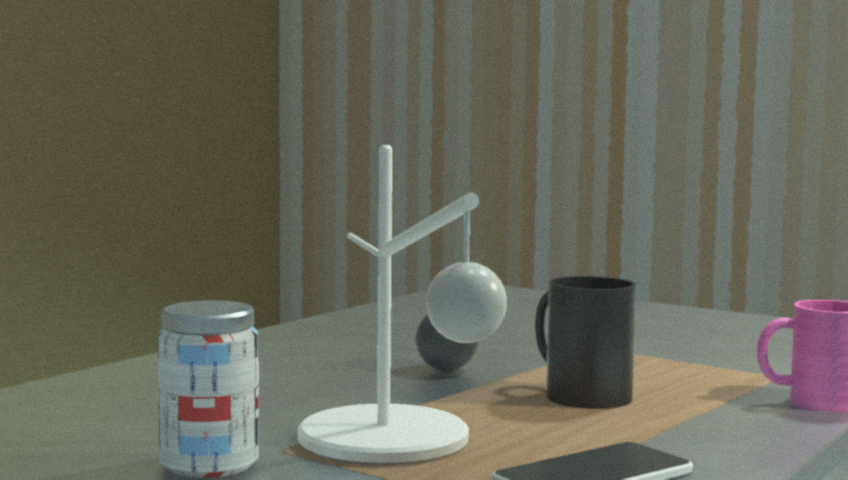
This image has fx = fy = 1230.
[request] Report the depth difference of pixel <568, 114> with respect to the mug at <813, 355>. Use centimetres. Answer in JSON.
[reply] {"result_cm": 346.3}
[request] Now determine: pixel <237, 299> or the jar at <208, 388>, which is farther from the camera? Answer in JSON.
[reply] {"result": "pixel <237, 299>"}
[request] So how far away from us is the ball at <466, 302> in this picture? Use centimetres. Answer in JSON.
[reply] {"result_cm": 84.1}
[request] So how far away from us is pixel <28, 267> in this picture? Use centimetres. Answer in JSON.
[reply] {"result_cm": 424.5}
[request] How far into the scene is pixel <373, 145>, counting from the camera? Use centimetres. Answer in JSON.
[reply] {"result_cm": 510.2}
